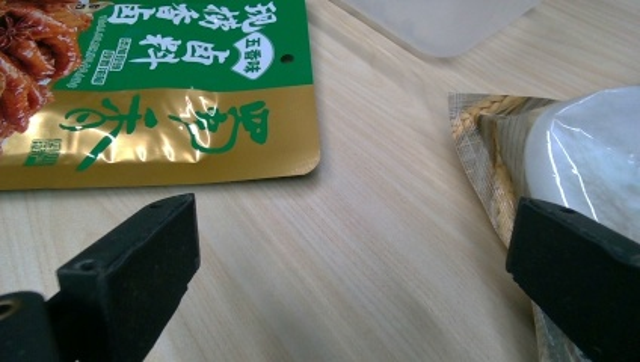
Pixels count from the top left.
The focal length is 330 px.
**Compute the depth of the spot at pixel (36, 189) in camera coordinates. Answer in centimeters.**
14.8 cm

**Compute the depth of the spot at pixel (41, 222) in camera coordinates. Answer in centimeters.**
14.0 cm

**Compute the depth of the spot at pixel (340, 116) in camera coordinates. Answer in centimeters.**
17.7 cm

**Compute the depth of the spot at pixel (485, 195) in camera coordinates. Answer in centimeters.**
14.3 cm

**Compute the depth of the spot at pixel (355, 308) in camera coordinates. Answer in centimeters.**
12.4 cm

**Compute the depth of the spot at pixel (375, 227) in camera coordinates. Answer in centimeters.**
14.3 cm

